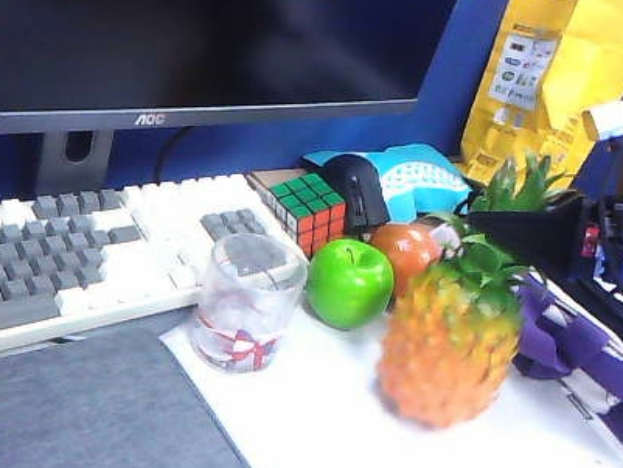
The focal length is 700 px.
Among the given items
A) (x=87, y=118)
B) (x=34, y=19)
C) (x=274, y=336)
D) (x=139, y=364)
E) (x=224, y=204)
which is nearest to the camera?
(x=34, y=19)

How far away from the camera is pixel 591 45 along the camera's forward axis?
818mm

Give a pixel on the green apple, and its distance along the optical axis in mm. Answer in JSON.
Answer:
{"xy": [350, 283], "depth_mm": 633}

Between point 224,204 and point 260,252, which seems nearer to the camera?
point 260,252

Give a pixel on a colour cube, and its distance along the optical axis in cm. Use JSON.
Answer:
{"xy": [300, 209], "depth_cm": 67.9}

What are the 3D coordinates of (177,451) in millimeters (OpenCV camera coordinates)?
(-87, 141, 461)

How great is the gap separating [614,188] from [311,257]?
283 mm

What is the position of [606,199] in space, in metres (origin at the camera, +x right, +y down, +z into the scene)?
(0.206, -0.024, 0.509)

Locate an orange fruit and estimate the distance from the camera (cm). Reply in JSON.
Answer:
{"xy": [406, 252], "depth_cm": 69.3}

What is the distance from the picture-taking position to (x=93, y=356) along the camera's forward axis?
0.50 meters

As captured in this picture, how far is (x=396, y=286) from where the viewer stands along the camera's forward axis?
69.4 centimetres

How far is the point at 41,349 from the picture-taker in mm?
495

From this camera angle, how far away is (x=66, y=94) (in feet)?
1.49

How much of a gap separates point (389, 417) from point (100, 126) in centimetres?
32.1

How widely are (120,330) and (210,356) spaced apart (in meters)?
0.07

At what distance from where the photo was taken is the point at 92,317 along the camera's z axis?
528 mm

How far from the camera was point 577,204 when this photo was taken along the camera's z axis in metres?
0.52

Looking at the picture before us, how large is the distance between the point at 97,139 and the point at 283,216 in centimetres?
18.9

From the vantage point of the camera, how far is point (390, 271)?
2.157 feet

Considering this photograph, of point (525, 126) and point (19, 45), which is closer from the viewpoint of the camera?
point (19, 45)

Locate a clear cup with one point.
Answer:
[246,302]
